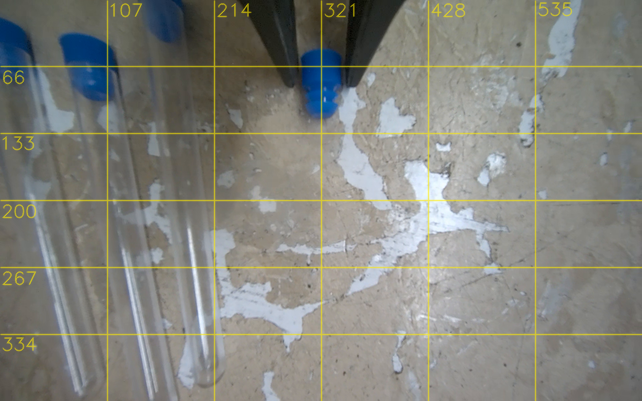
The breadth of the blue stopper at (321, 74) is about 1.6 cm.
